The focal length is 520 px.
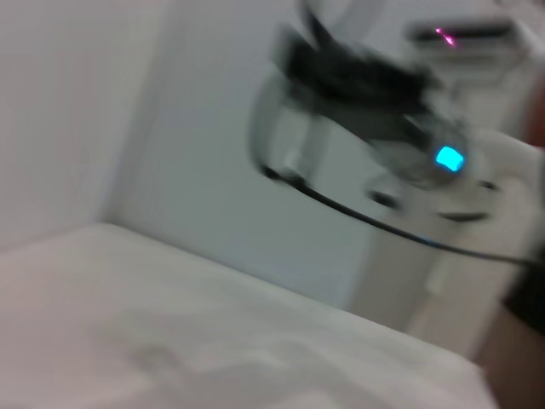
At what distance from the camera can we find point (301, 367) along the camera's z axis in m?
0.55

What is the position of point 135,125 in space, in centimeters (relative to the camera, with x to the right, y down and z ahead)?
(-18.8, -11.7, 74.7)

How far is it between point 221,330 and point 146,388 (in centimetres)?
16.0

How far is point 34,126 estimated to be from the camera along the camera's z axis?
0.56 m

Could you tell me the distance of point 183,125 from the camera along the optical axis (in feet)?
2.42

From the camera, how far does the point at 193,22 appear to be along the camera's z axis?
71.6 centimetres

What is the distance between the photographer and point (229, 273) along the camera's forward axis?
0.74m

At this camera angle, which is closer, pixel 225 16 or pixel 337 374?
pixel 337 374

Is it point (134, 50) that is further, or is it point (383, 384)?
point (134, 50)

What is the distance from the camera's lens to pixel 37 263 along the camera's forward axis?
1.879ft

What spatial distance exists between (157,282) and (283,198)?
0.23m

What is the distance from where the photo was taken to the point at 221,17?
2.328 feet

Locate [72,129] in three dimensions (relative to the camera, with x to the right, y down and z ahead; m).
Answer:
(-0.238, -0.095, 0.642)

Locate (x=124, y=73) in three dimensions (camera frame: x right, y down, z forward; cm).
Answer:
(-19.7, -18.5, 72.4)

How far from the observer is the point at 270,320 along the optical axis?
2.105ft

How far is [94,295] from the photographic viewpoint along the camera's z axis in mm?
547

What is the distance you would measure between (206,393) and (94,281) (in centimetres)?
20.6

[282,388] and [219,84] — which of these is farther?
[219,84]

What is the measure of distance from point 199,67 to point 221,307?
13.06 inches

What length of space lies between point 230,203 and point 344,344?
0.25 m

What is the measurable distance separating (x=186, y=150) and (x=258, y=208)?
0.433ft
